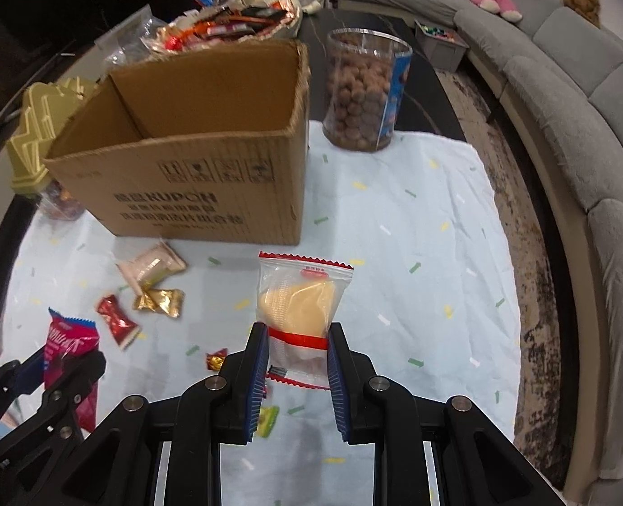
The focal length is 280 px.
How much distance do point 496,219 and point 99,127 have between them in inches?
19.38

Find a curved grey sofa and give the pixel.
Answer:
(571, 80)

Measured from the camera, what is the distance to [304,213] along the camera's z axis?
299 mm

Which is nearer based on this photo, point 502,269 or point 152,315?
point 152,315

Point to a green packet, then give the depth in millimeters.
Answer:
(267, 418), 205 millimeters

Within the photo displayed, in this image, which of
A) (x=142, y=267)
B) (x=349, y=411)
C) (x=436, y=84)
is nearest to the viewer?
(x=349, y=411)

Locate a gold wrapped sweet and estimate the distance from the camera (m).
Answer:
(159, 301), 0.246 m

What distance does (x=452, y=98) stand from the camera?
1.079 m

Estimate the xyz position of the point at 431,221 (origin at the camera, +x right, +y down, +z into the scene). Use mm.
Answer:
(137, -36, 297)

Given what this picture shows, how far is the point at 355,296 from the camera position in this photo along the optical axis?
261 millimetres

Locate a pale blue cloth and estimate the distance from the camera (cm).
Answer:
(419, 225), 29.5 cm

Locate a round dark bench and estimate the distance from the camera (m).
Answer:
(441, 94), 0.430 m

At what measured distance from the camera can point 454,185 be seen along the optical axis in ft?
1.040

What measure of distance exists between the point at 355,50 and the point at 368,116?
0.085 metres

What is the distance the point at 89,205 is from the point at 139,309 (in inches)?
4.87

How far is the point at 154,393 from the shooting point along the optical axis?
21.4 centimetres

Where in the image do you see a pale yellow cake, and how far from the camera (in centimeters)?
[299, 301], 12.2 centimeters

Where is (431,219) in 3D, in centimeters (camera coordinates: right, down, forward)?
(13.9, -3.8, 29.8)

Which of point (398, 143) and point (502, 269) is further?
point (398, 143)

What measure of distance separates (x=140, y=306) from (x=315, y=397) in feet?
0.636

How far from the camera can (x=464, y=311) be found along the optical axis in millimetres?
252

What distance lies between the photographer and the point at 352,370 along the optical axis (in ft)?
0.272

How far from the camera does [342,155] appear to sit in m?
0.336
